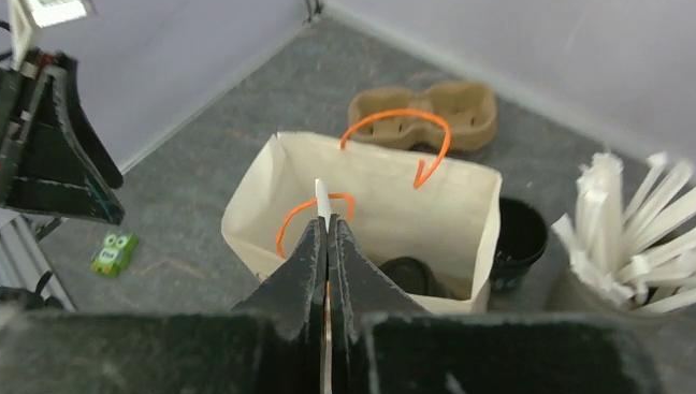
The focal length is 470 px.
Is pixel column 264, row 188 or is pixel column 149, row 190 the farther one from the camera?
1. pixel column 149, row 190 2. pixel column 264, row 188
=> 1. pixel column 149, row 190
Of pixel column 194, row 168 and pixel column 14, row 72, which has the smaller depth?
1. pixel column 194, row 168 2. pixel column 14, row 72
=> 2. pixel column 14, row 72
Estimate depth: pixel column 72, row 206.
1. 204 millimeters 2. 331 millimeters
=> 2. 331 millimeters
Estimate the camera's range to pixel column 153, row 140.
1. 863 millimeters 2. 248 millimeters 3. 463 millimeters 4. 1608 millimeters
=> 1. 863 millimeters
